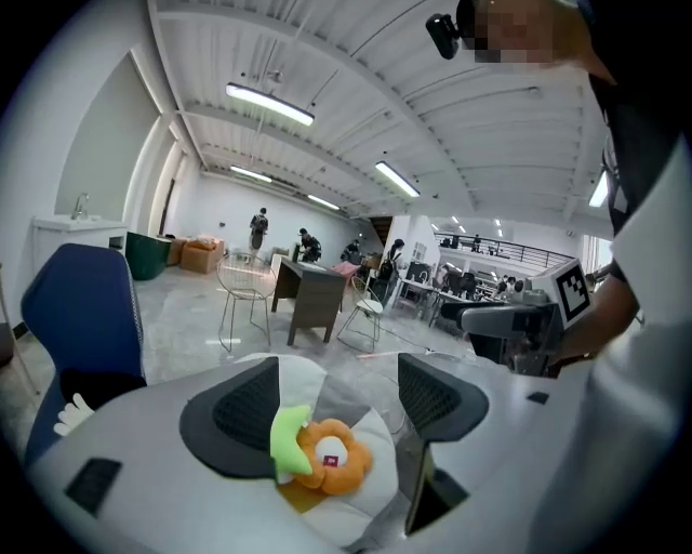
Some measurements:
Tell me the depth offset from the surface at [407, 143] to the surface at [344, 166]. (Unit: m)
Answer: 1.07 meters
Say the depth of the surface at [204, 294]. (Unit: m)
Answer: 1.78 meters
From the camera's point of view, is the surface at [304, 301] more than 0.82 meters away? Write 1 for yes and 0 for no.
Answer: 1
Estimate the camera's range to the surface at [238, 162]. (Unit: m)
Answer: 3.15 meters
Which is further off, the surface at [457, 334] or the surface at [296, 319]?
Answer: the surface at [457, 334]
